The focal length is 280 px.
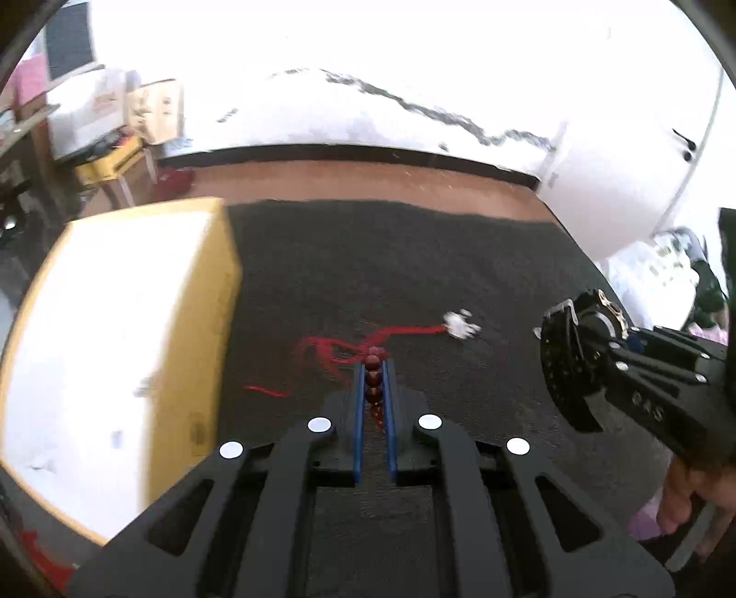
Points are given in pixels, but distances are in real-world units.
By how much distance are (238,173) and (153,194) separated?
47.5 cm

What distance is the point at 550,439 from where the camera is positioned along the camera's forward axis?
0.759 feet

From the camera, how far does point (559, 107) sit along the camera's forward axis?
1158 mm

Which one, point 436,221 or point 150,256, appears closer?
point 150,256

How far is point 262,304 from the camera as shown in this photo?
0.964 ft

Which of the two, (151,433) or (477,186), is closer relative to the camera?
(151,433)

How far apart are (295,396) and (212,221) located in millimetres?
174

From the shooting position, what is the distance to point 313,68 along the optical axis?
1005 mm

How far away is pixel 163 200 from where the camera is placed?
3.504 feet

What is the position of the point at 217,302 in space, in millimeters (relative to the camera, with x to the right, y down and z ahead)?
(-141, 4, 236)

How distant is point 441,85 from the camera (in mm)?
1131

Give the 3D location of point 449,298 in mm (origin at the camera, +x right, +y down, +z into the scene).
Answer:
(97, 1, 334)

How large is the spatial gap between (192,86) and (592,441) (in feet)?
6.06

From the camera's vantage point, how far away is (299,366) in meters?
0.26

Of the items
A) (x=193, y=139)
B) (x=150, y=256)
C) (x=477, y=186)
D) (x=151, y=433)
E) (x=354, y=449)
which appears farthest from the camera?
(x=477, y=186)

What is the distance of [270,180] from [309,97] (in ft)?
1.57

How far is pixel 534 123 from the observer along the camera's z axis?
50.26 inches

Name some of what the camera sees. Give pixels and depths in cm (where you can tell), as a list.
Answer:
- red-corded pendant [460, 328]: 30.5 cm
- yellow box [115, 331]
